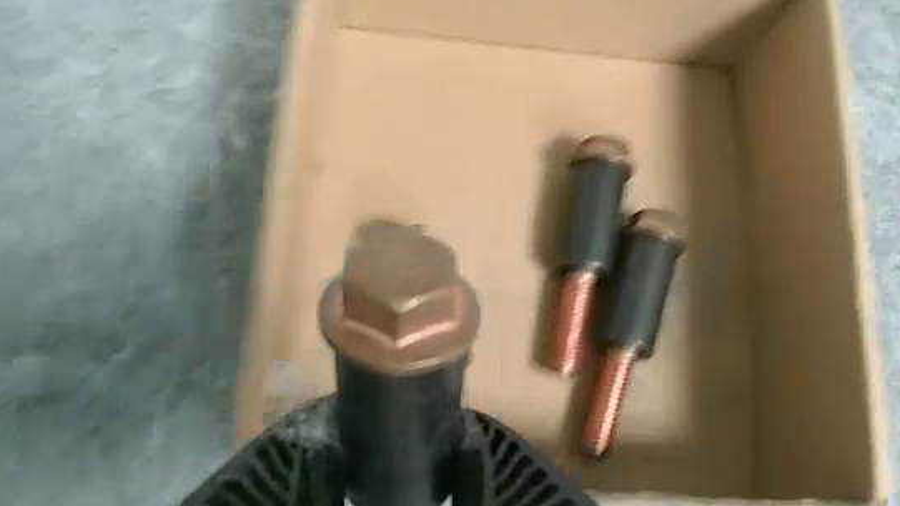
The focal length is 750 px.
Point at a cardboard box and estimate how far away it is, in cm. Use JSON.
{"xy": [458, 50], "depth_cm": 26.4}
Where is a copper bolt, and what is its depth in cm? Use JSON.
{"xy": [576, 292], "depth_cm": 22.8}
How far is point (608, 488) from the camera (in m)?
0.22
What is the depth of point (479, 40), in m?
0.26
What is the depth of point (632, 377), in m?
0.23
